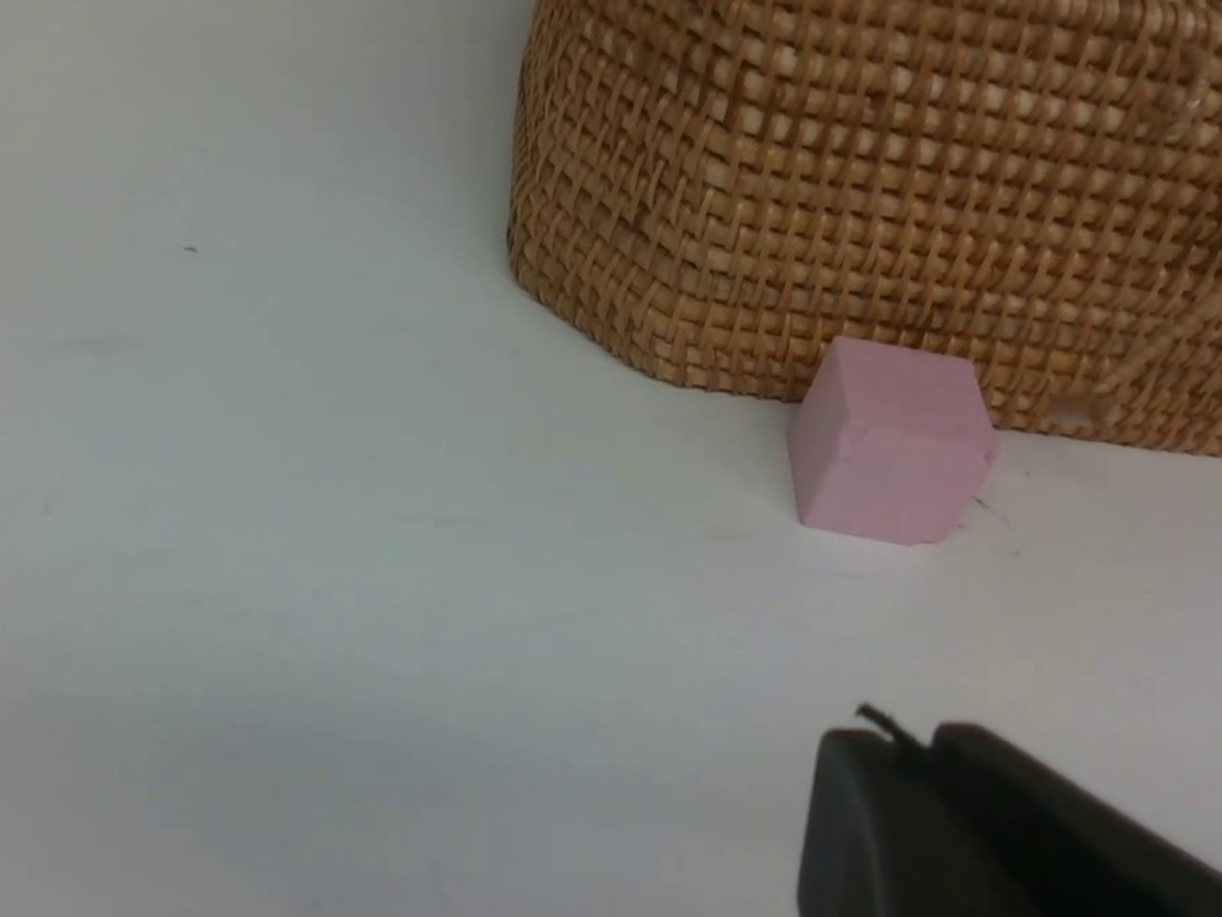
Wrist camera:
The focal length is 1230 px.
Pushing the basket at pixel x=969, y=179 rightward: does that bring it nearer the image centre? no
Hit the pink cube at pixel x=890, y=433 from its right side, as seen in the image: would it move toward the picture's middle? yes
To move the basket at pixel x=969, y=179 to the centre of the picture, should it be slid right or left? left
